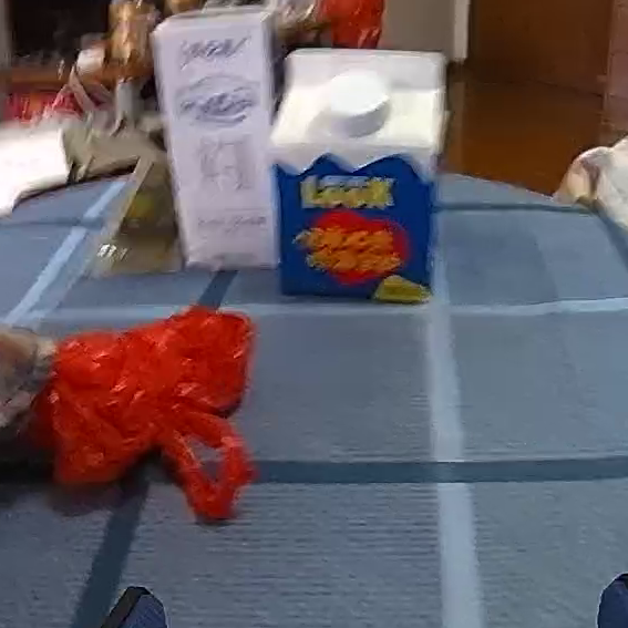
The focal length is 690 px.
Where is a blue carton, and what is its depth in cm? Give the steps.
Location: (358, 207)
Edges: (275, 166), (434, 180)
Size in pixels = sqrt((434 - 275)^2 + (180 - 166)^2) = 160 px
Actual size: about 7.0 cm
Depth = focal length * actual size / size in pixels = 690 * 7.0 / 160 = 30.2 cm
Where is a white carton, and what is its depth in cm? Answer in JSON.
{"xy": [219, 152], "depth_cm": 31.0}
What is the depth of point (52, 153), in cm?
100.5
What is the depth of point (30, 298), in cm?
32.7
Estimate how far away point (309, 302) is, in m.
0.320
